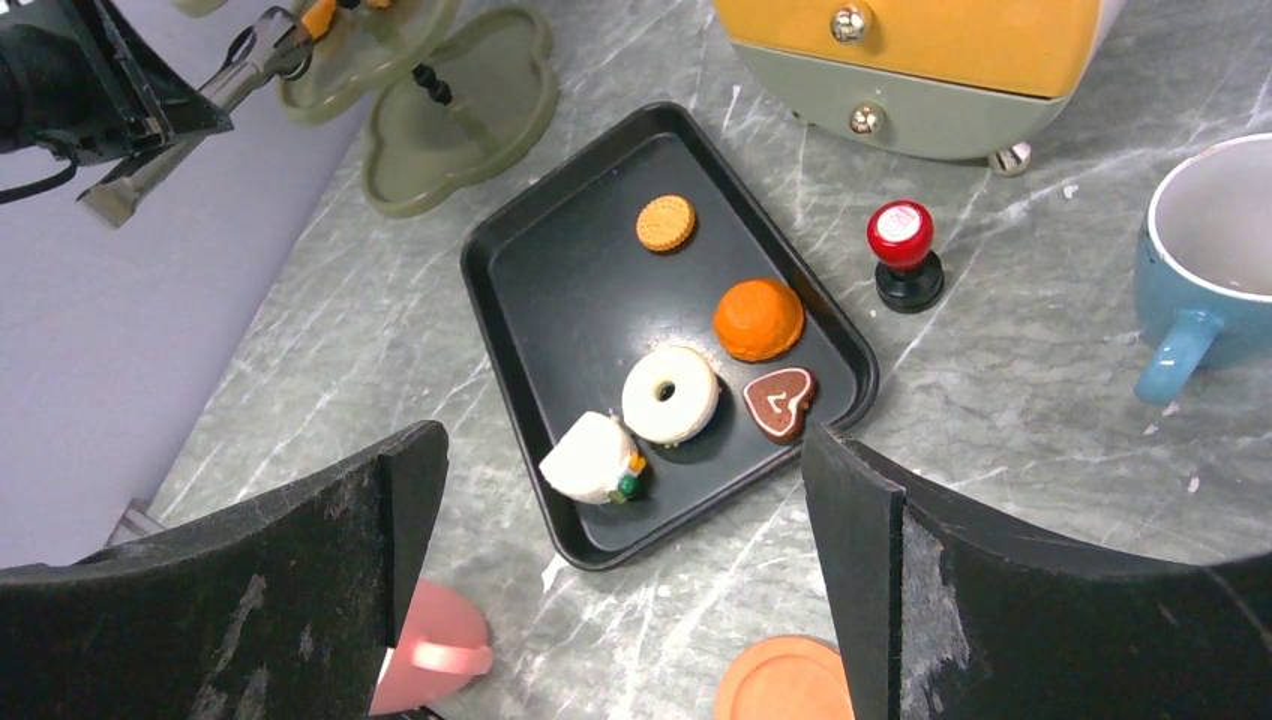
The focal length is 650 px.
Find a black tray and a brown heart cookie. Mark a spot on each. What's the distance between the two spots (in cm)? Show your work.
Black tray: at (585, 300), depth ≈ 53.8 cm
Brown heart cookie: at (779, 393), depth ≈ 42.4 cm
Difference across the image ≈ 15.4 cm
Depth difference = 53.8 - 42.4 = 11.4 cm
Total distance = √(difference across the image² + depth difference²) = √(15.4² + 11.4²) = 19.2 cm
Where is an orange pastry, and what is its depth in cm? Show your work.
Position in the image: (761, 308)
Edges: (720, 338), (798, 299)
Span in pixels = √((798 - 720)² + (338 - 299)²) = 87 px
True span ≈ 5.9 cm
Distance from the camera = focal length · true span / span in pixels = 650 · 5.9 / 87 = 44.1 cm
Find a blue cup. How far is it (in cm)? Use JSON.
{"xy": [1194, 251], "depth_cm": 31.8}
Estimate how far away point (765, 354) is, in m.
0.442
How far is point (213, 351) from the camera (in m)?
0.732
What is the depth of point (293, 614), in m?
0.085
